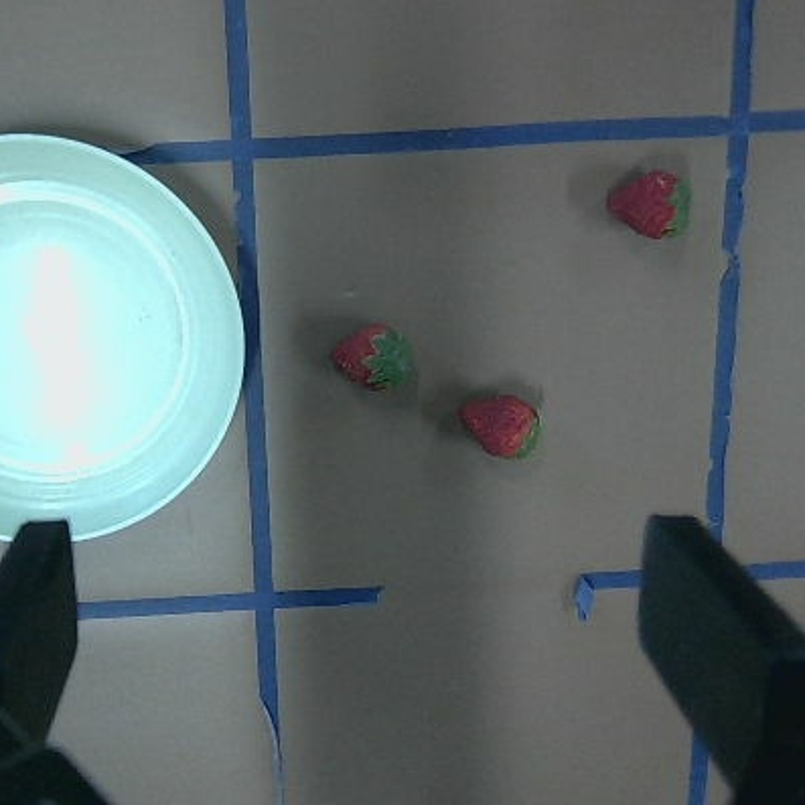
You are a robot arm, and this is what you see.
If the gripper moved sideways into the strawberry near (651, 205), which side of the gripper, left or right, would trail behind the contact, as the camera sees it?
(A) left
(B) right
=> A
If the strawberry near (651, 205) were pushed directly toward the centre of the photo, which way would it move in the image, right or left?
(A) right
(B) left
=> B
